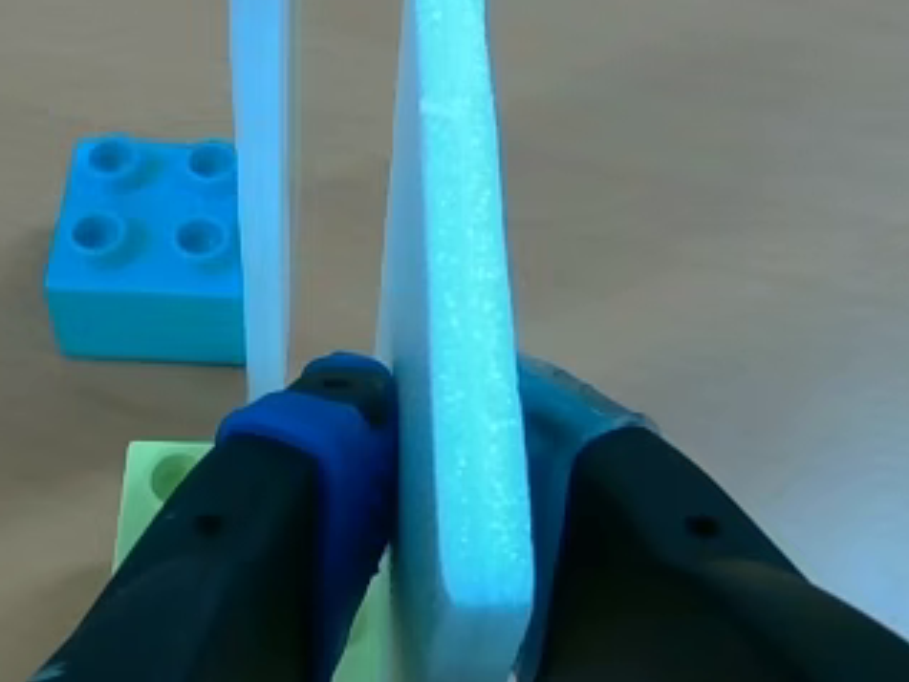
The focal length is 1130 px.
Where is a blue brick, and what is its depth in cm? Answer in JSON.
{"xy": [141, 245], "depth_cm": 17.4}
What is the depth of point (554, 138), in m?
0.214
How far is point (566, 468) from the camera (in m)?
0.102
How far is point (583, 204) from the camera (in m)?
0.206
